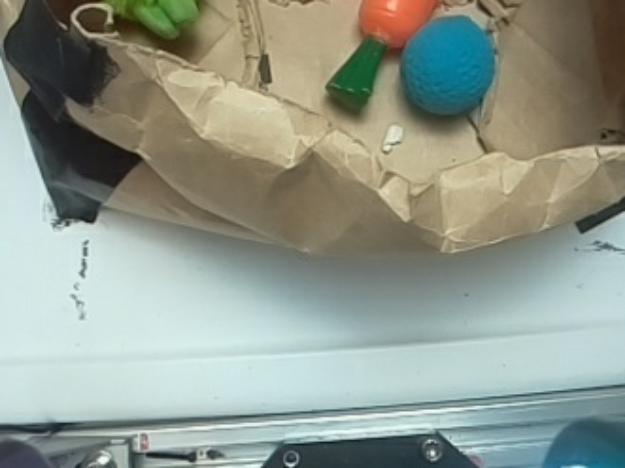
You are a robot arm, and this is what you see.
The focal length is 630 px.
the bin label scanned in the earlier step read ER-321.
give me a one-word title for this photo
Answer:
toys
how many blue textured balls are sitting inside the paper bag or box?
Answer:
there is one blue textured ball in it.
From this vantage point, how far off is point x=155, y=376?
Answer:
28.0 cm
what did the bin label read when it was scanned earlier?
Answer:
the bin label read ER-321.
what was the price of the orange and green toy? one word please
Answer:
unknown
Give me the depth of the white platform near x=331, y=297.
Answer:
28.6 cm
